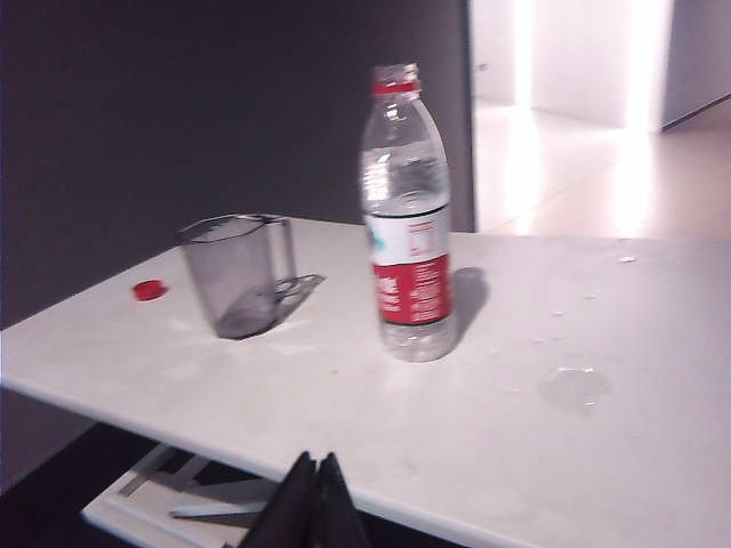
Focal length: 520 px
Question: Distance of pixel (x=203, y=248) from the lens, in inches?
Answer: 17.5

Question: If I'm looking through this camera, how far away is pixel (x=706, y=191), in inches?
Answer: 119.6

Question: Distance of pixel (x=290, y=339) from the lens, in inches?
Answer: 18.9

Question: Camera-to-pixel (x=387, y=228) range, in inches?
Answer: 14.8

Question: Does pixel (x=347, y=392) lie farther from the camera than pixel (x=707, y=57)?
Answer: no

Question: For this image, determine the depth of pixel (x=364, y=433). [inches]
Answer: 13.8

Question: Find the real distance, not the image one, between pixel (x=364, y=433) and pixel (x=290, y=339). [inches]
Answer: 6.1

